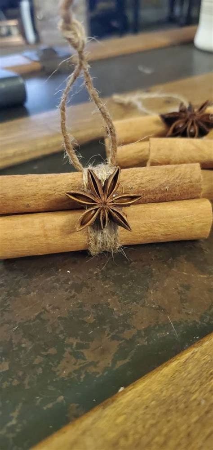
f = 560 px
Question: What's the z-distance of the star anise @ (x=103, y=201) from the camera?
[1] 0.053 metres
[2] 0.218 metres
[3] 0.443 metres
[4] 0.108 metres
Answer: 2

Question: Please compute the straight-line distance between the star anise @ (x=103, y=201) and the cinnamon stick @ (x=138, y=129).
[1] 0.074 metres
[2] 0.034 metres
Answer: 1

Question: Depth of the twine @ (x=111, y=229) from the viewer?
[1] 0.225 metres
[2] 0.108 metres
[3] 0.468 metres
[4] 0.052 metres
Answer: 1

